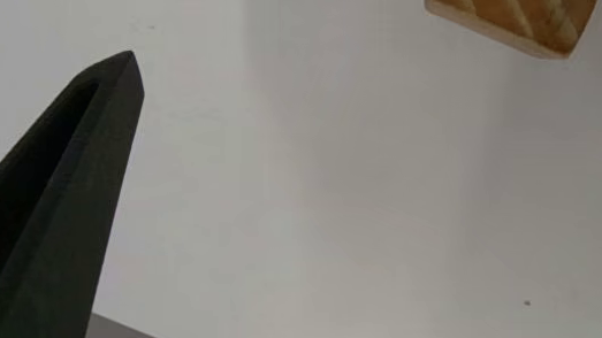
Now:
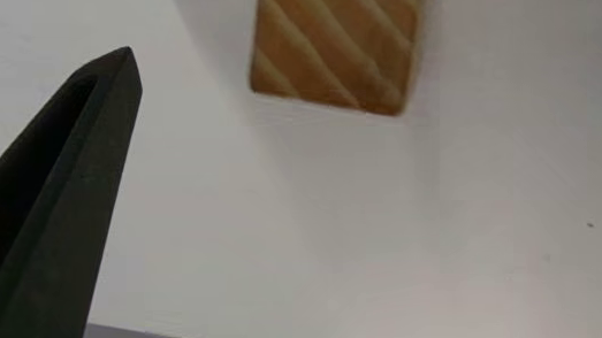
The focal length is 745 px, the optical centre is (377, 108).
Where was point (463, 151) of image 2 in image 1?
[543, 148]
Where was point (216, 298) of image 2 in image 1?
[186, 278]
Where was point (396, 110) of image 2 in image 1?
[567, 50]
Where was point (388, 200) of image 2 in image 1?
[435, 192]
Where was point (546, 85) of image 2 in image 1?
out of view
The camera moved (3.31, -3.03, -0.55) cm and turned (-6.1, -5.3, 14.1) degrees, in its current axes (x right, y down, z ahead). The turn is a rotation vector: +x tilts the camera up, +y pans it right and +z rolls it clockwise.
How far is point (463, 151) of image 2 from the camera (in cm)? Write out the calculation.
Same point in image 1: (543, 148)
Lens distortion: small
With the camera's turn undone = (543, 148) rotated by (6.1, 5.3, -14.1) degrees = (612, 18)
Disparity in x = 612 - 463 = 149 px
Pixels from centre = 612 - 377 = 235 px
Depth = (focal length * move right - pixels from centre * move ahead) / disparity = (745 * 3.31 - 235 * (-0.55)) / 149 = (2465.95 - (-129.25)) / 149 = 2595.2 / 149 = 17.4 cm
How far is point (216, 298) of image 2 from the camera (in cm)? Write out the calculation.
Same point in image 1: (186, 278)
Lens distortion: small
With the camera's turn undone = (186, 278) rotated by (6.1, 5.3, -14.1) degrees = (296, 226)
Disparity in x = 296 - 216 = 80 px
Pixels from centre = 296 - 377 = -81 px
Depth = (focal length * move right - pixels from centre * move ahead) / disparity = (745 * 3.31 - (-81) * (-0.55)) / 80 = (2465.95 - 44.55) / 80 = 2421.4 / 80 = 30.3 cm
